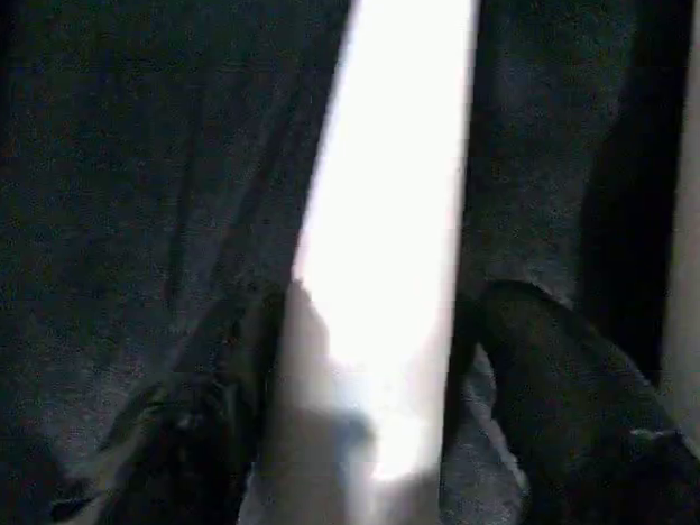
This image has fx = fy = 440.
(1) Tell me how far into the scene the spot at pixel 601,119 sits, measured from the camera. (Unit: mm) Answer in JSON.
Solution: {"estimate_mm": 123}
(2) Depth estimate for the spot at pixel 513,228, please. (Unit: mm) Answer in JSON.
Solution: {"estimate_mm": 118}
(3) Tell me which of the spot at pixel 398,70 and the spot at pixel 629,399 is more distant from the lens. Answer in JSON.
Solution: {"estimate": "spot at pixel 398,70"}
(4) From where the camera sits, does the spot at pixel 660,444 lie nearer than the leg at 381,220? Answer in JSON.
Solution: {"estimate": true}
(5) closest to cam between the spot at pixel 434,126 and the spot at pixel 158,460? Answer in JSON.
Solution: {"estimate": "spot at pixel 158,460"}
